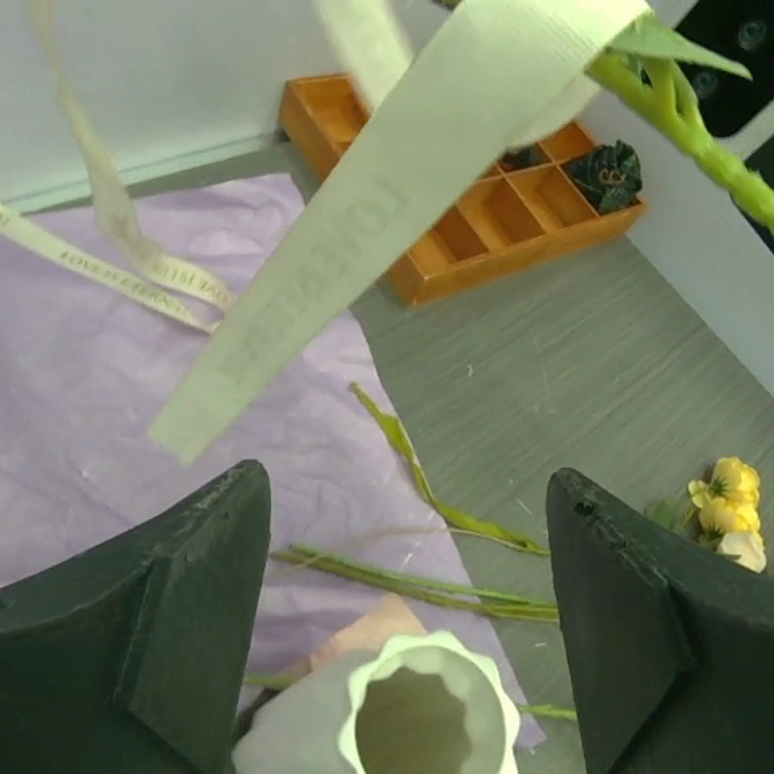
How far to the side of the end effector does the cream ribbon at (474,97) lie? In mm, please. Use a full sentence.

I need to move sideways to line up with the cream ribbon at (474,97), and the move is 13 mm to the right.

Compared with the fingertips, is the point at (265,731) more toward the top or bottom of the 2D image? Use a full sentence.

The point at (265,731) is closer to the bottom edge than the fingertips.

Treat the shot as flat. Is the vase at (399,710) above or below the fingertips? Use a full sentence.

In the shot, the vase at (399,710) is below the fingertips.

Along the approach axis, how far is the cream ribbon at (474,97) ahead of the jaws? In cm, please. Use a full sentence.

Along the gripper's pointing direction, the cream ribbon at (474,97) lies ahead of the fingertips by 3.8 cm.

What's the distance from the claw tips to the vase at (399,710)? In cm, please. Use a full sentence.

The separation between the fingertips and the vase at (399,710) measures 18.3 cm.

